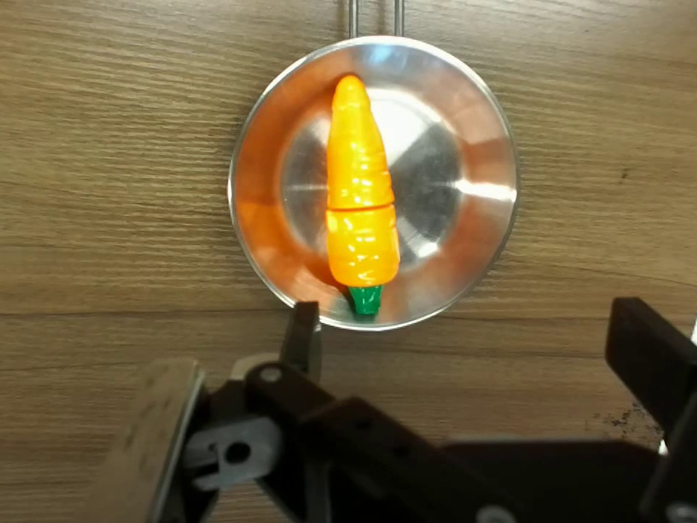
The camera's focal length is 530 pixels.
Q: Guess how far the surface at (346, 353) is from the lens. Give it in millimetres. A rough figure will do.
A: 304 mm
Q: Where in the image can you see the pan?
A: (486, 240)
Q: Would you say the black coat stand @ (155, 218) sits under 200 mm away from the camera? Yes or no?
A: I don't see any black coat stand in this image.
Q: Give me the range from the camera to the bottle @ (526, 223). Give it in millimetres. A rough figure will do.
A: No bottle in view, so I can't say.
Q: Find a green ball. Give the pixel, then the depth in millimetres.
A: There isn't a green ball in this view.
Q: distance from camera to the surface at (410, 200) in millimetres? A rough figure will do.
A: 280 mm
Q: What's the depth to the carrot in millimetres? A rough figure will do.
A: 242 mm
